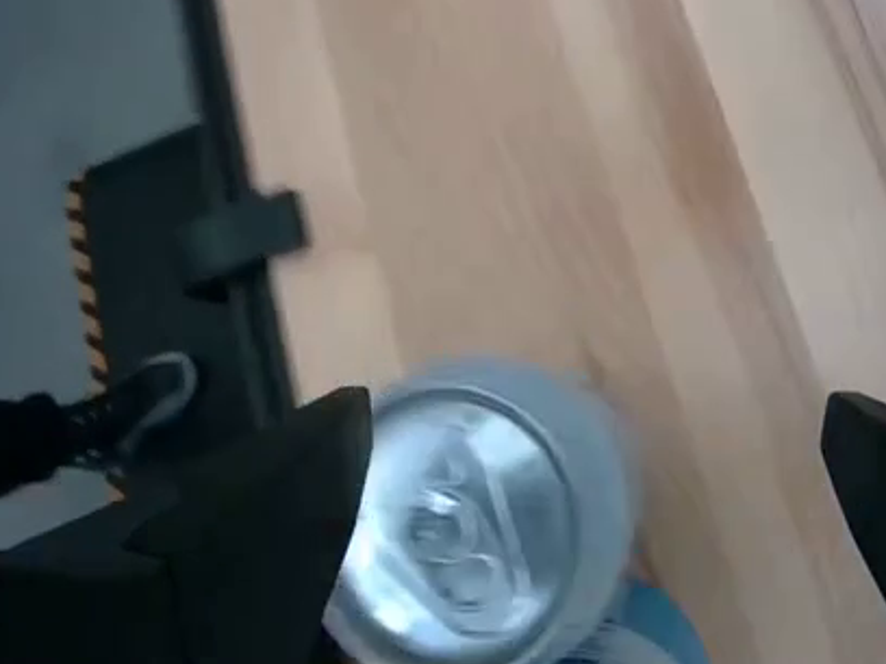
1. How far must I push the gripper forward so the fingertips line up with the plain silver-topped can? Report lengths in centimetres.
0.7 centimetres
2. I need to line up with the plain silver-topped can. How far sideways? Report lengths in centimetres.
1.9 centimetres to the left
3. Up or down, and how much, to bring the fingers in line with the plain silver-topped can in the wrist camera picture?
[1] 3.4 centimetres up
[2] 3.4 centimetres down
2
